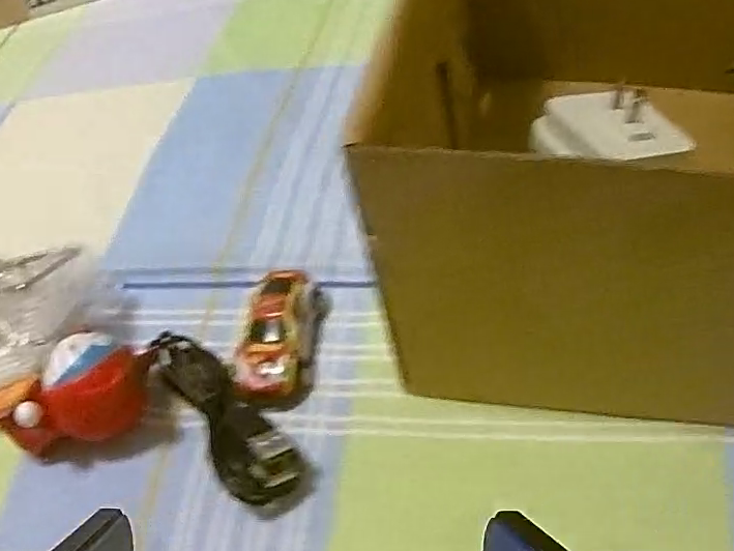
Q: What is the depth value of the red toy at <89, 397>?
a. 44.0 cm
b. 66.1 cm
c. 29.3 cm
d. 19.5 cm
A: c
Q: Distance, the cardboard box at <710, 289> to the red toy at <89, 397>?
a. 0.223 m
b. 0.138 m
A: a
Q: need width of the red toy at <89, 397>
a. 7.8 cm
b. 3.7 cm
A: b
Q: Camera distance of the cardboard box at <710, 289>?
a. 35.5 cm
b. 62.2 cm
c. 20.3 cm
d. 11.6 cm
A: c
